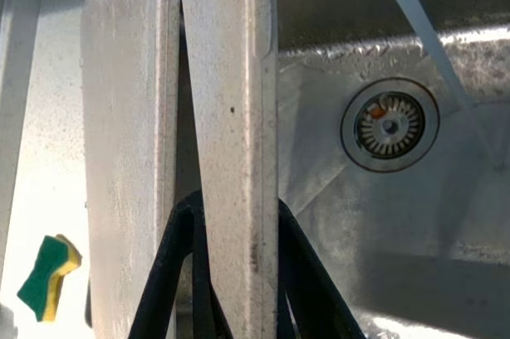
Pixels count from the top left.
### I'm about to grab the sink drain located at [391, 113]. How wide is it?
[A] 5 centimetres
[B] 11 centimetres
B

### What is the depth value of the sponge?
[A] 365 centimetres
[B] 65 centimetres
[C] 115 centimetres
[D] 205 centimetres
B

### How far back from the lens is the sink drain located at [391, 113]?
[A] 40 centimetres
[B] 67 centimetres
B

